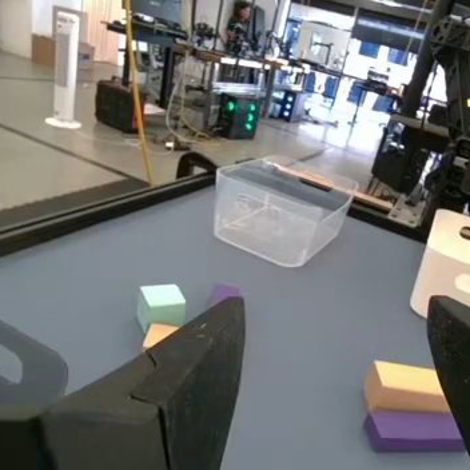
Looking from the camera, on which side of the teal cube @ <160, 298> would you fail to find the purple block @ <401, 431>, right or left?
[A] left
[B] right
A
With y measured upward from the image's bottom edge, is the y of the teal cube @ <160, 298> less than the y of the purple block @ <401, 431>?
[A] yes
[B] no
B
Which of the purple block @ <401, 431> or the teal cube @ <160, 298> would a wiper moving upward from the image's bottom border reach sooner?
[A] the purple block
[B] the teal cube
A
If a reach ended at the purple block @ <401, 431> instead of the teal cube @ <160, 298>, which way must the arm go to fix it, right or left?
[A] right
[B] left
B
